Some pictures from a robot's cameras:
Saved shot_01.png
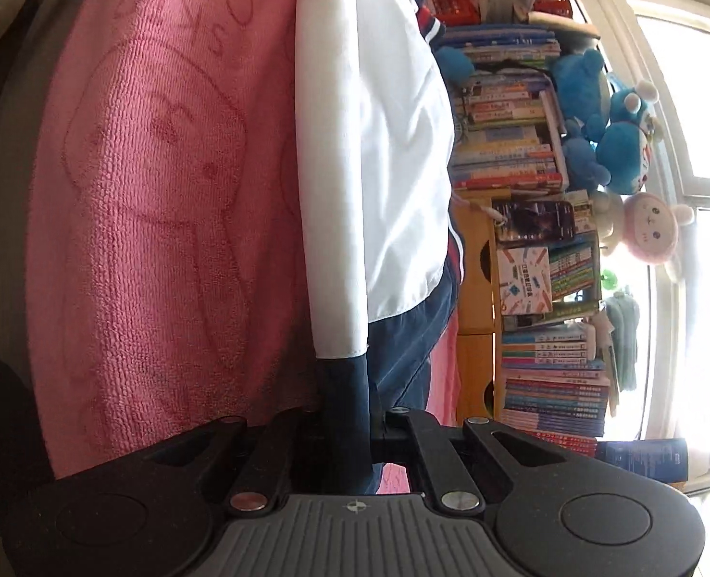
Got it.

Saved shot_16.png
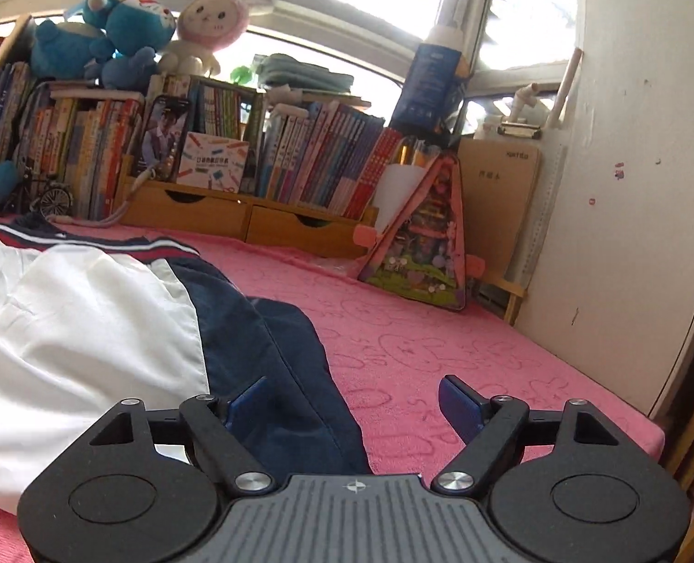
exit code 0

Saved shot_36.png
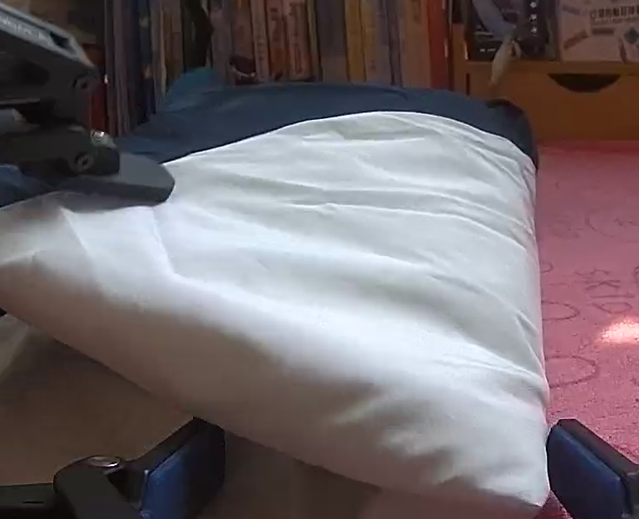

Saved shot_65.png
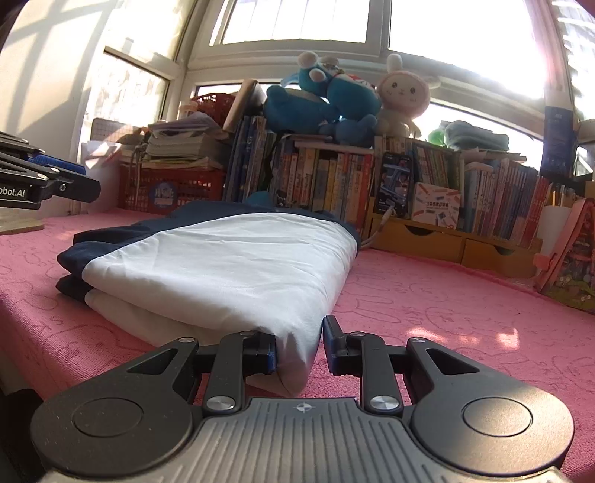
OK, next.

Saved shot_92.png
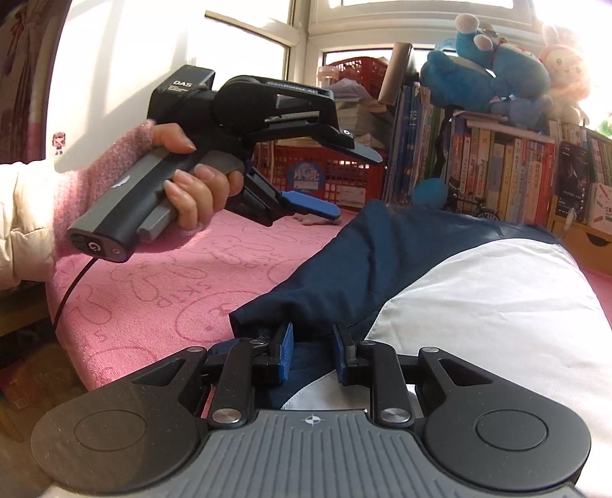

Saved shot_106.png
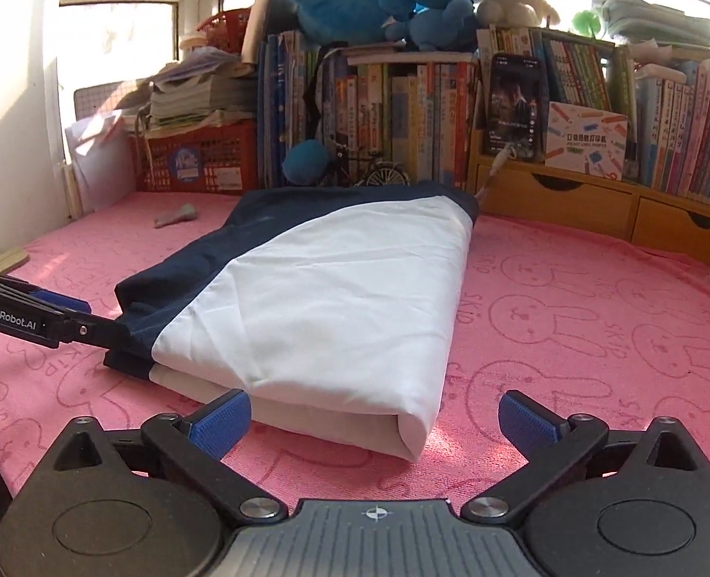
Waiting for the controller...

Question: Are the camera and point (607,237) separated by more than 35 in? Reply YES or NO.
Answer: NO

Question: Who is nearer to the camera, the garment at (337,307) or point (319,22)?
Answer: the garment at (337,307)

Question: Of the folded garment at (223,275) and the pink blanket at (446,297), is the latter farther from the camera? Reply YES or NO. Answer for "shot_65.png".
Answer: YES

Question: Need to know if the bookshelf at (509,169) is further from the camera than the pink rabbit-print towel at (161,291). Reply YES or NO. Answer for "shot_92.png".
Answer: YES

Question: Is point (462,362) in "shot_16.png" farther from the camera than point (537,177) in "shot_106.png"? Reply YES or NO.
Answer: NO

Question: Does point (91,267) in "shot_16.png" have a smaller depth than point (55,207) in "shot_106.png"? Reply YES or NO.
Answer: YES

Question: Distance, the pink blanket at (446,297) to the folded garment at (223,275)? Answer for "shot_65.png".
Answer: 12.6 in

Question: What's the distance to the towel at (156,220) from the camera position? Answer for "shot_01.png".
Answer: 3.2 in

